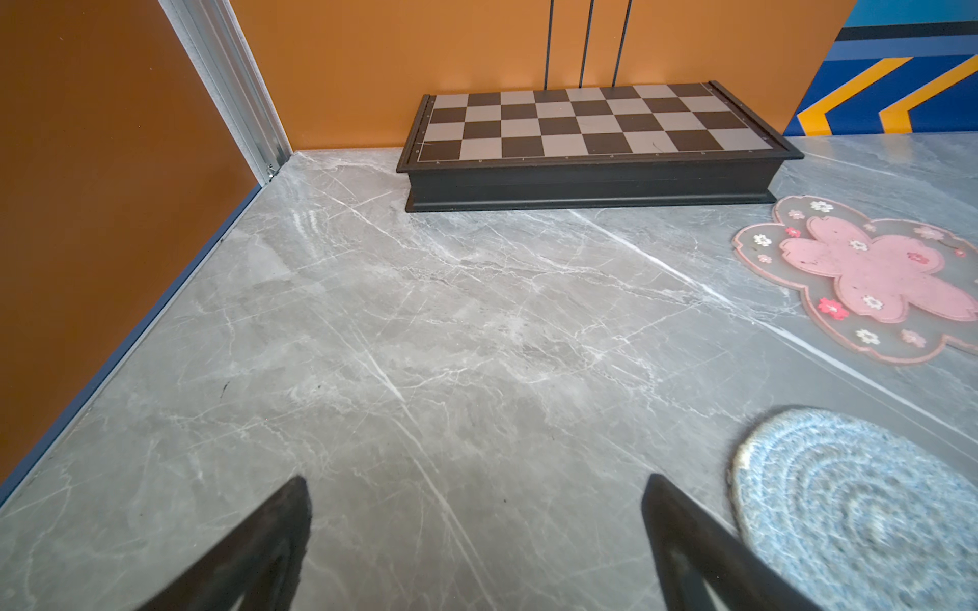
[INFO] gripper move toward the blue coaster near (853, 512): right by 6.4 inches, down by 2.1 inches, forward by 1.2 inches
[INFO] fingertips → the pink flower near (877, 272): 12.3 inches
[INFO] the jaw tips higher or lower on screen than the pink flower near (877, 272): lower
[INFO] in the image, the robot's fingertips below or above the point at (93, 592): above
